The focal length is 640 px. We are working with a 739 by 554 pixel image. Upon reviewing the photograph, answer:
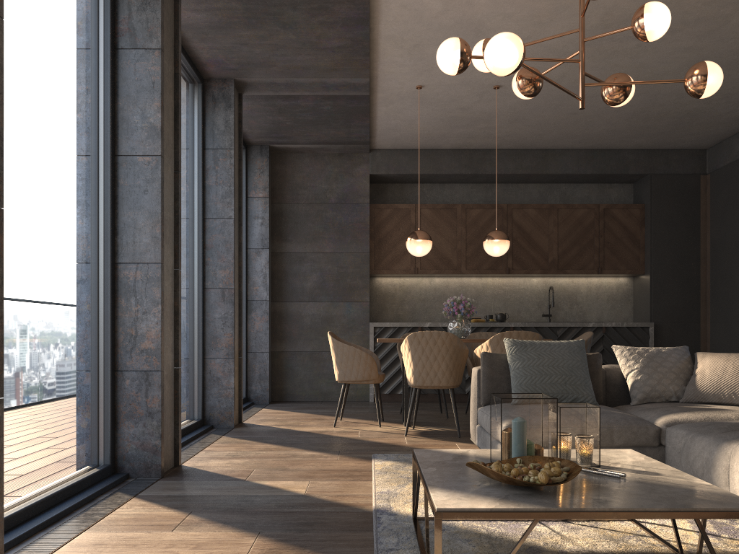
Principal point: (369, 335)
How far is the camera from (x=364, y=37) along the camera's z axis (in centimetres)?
471

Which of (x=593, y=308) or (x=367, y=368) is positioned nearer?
(x=367, y=368)

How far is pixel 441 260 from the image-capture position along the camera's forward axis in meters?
7.85

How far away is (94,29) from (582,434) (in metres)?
3.17

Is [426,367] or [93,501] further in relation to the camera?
[426,367]

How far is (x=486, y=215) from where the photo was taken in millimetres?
7857

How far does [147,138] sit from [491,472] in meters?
2.73

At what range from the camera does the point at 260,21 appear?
4.47 meters

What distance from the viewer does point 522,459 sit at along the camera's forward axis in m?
2.21

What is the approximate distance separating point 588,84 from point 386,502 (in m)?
2.50

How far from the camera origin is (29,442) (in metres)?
2.74

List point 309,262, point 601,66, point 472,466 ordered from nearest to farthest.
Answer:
point 472,466 < point 601,66 < point 309,262

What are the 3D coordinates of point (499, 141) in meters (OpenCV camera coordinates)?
(1.51, -2.25, 7.42)

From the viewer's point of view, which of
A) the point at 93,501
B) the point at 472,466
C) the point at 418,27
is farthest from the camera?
the point at 418,27

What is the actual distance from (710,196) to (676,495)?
270 inches

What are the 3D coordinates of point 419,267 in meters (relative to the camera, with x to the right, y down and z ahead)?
(0.62, -0.83, 7.85)

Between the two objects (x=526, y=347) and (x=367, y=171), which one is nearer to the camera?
(x=526, y=347)

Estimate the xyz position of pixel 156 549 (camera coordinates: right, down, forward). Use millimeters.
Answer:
(-795, 800, 2384)

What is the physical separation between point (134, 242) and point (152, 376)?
76 cm

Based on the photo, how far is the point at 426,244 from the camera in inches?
223

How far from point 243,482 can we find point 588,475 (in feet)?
6.40

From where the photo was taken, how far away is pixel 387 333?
763cm

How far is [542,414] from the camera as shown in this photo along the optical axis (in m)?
2.23
